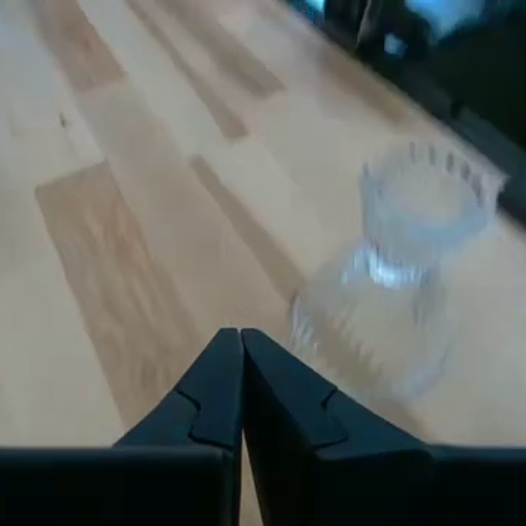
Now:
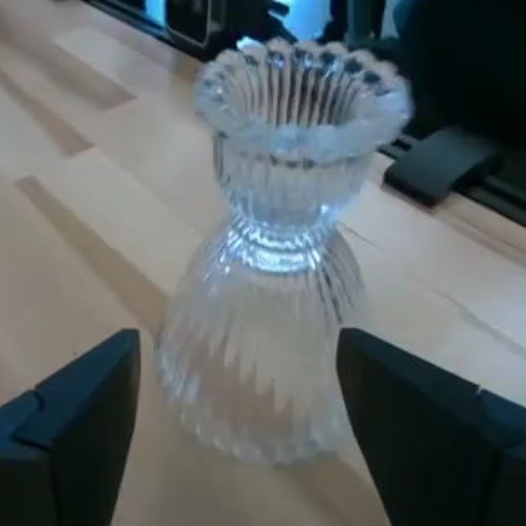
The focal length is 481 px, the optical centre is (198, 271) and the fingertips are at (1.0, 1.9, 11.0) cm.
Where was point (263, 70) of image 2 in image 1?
[406, 167]
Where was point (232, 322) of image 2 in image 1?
[351, 312]
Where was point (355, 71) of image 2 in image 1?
[467, 176]
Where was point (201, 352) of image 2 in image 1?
[326, 327]
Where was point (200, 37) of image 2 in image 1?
[352, 36]
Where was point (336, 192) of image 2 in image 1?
[439, 254]
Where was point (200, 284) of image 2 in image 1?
[332, 280]
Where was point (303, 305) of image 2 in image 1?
[402, 310]
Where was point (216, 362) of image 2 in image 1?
[335, 335]
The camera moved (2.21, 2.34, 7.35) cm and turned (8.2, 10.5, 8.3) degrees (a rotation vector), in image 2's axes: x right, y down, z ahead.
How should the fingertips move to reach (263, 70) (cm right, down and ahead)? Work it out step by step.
Same point in image 1: (406, 167)
Lens distortion: small
With the camera's turn undone = (406, 167) rotated by (-8.2, -10.5, -8.3) degrees = (294, 221)
Parallax in y = 221 - 70 = 151 px
Pixels from centre = 221 - 271 = -50 px
Depth = (focal length × move down - pixels from centre × move ahead) / parallax = (481 × 2.34 - (-50) × 7.35) / 151 = (1125.54 - (-367.5)) / 151 = 1493.04 / 151 = 9.9 cm
Right of the camera = (x - centre x) × depth / focal length = (263 - 198) × 9.9 / 481 = 1.3 cm
Down from the camera = (y - centre y) × depth / focal length = (70 - 271) × 9.9 / 481 = -4.1 cm
From the fingertips = (right, down, depth) - fingertips = (1.3, -4.1, 9.9) - (1.0, 1.9, 11.0) = (0.3, -6.0, -1.1) cm
Is that point where the fingertips would close? no
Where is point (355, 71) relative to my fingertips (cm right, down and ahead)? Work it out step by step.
Same point in image 1: (467, 176)
Lens distortion: small
With the camera's turn undone = (467, 176) rotated by (-8.2, -10.5, -8.3) degrees = (347, 222)
Parallax in y = 222 - 71 = 151 px
Pixels from centre = 222 - 271 = -49 px
Depth = (focal length × move down - pixels from centre × move ahead) / parallax = (481 × 2.34 - (-49) × 7.35) / 151 = (1125.54 - (-360.15)) / 151 = 1485.69 / 151 = 9.8 cm
Right of the camera = (x - centre x) × depth / focal length = (355 - 198) × 9.8 / 481 = 3.2 cm
Down from the camera = (y - centre y) × depth / focal length = (71 - 271) × 9.8 / 481 = -4.1 cm
From the fingertips = (right, down, depth) - fingertips = (3.2, -4.1, 9.8) - (1.0, 1.9, 11.0) = (2.2, -6.0, -1.2) cm
Is that point where the fingertips would close? no
